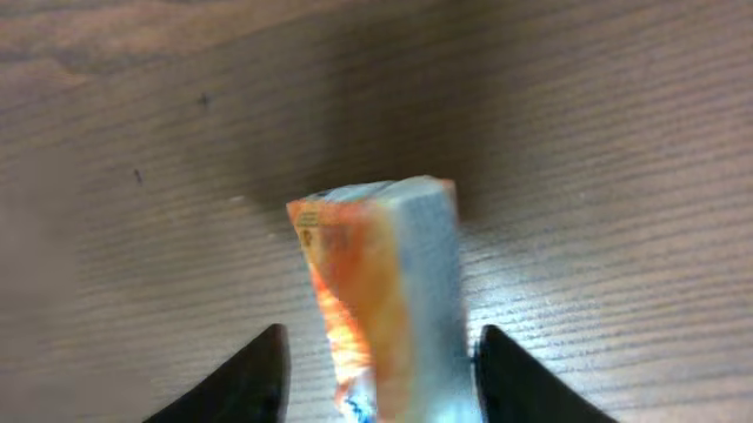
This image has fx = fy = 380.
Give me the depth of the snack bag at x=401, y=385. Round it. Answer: 0.08 m
